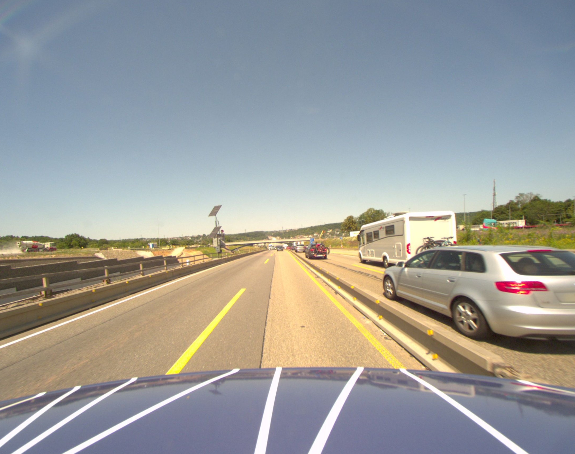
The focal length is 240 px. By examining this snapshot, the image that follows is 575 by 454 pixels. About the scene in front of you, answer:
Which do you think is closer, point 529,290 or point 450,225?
point 529,290

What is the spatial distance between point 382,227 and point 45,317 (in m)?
13.8

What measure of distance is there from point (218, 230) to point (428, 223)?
66.9 feet

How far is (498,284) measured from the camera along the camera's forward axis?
12.2 feet

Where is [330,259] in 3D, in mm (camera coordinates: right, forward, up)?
(3992, 22857, -3126)

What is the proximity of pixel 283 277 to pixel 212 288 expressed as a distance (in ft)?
12.5

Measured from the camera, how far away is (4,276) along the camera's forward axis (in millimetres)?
28706

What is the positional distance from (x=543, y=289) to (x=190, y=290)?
915 cm

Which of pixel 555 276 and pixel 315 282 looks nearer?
pixel 555 276

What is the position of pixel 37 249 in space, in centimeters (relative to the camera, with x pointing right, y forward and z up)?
(-7746, 7129, -694)

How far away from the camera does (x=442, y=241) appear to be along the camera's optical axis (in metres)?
9.95

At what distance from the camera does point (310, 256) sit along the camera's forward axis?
22.3 meters

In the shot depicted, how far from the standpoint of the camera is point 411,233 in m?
10.7

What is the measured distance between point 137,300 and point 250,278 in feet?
17.2

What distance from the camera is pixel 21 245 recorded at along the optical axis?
68890 millimetres

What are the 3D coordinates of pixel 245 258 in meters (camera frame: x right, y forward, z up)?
(-5.28, 29.24, -3.91)

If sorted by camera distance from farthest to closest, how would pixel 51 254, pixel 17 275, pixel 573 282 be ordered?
pixel 51 254, pixel 17 275, pixel 573 282

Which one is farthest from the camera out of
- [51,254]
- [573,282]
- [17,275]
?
[51,254]

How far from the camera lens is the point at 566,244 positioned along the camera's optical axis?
61.7 ft

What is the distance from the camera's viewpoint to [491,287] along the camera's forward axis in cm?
372

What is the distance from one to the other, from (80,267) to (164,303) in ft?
154

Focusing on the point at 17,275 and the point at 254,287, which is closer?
the point at 254,287

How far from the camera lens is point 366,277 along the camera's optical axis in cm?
1092
